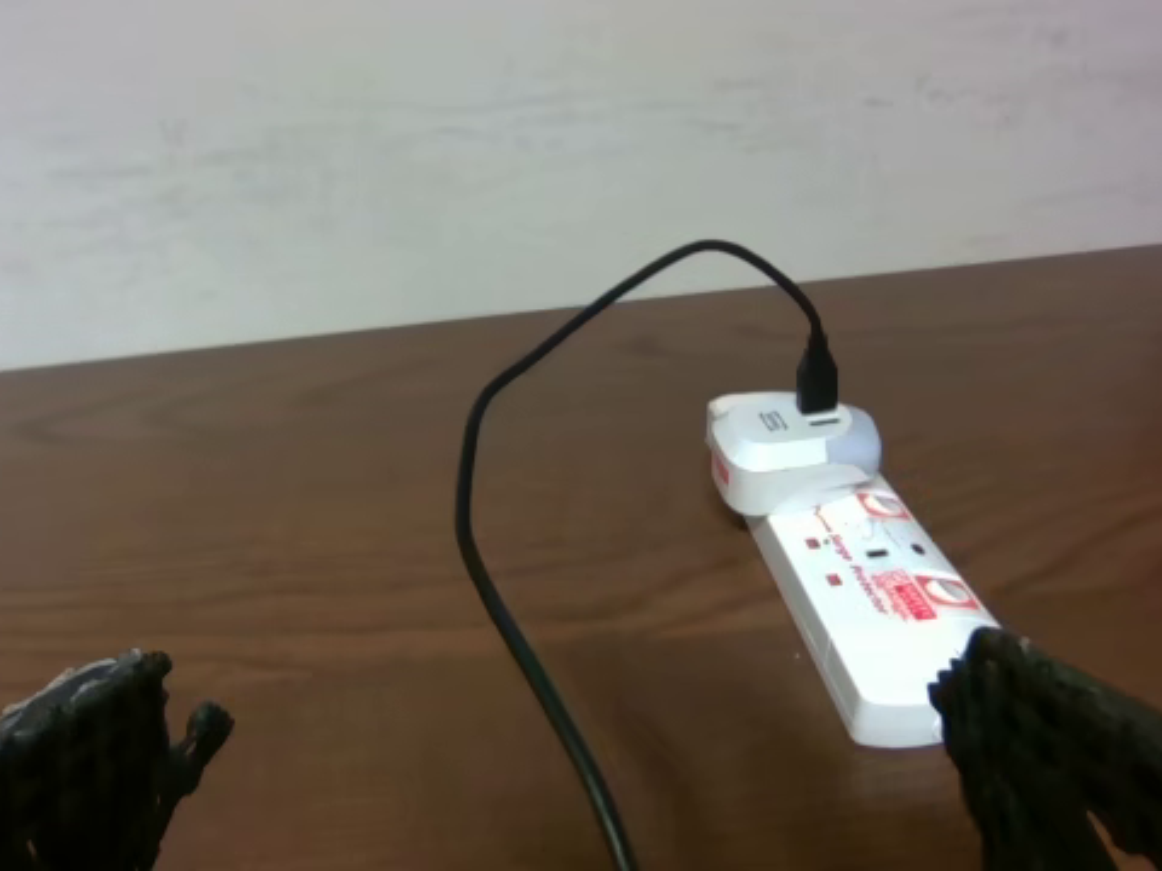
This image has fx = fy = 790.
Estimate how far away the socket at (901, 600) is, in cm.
31.0
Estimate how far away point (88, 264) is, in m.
0.582
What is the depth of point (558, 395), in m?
0.501
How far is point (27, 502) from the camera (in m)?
0.456
